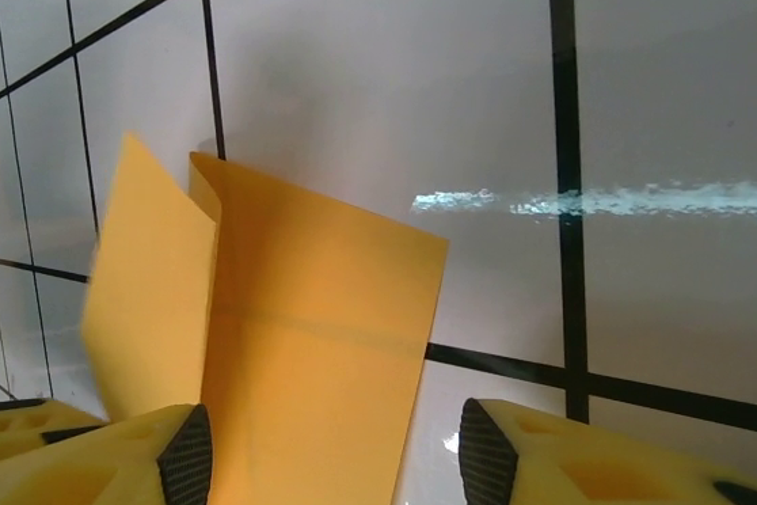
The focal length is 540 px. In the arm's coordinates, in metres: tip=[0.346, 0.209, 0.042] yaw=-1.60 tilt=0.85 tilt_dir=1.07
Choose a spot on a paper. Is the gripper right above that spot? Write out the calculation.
Paper: at (297, 308)
Spot straight below the gripper: (437, 380)
Error right in the picture ~ -0.043 m
Error up in the picture ~ 0.008 m
Picture right, in the arm's axes = (cos(yaw), sin(yaw)) = (cos(-1.60), sin(-1.60)) = (-0.029, -1.000)
Picture up, in the arm's axes = (-sin(yaw), cos(yaw)) = (1.000, -0.029)
Move = error right * picture right + error up * picture up = -0.043 * (-0.029, -1.000) + 0.008 * (1.000, -0.029) = (0.009, 0.043) m
New position = tip + move = (0.346, 0.209) + (0.009, 0.043) = (0.355, 0.252) m
Length of the move = sqrt(0.009**2 + 0.043**2) = 0.044 m
Lined up (within 0.02 m)? 0.044 >= 0.02, so no
